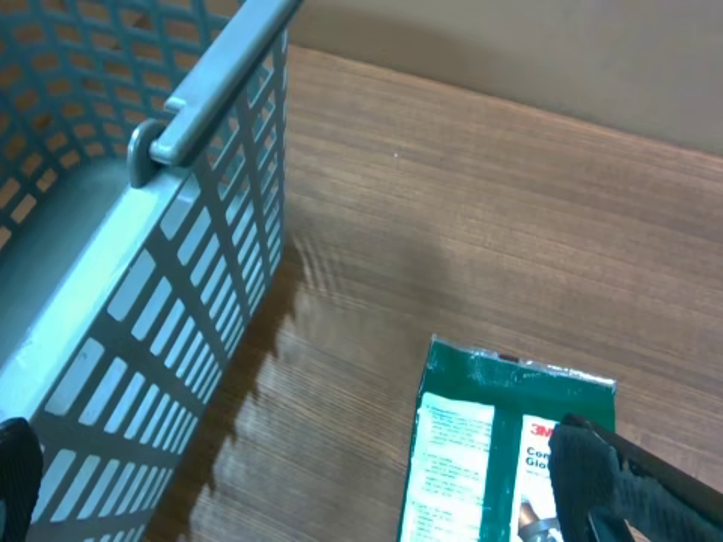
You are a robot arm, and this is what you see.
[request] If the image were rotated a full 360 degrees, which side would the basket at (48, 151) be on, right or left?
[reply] Left.
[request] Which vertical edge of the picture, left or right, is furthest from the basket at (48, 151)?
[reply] Right.
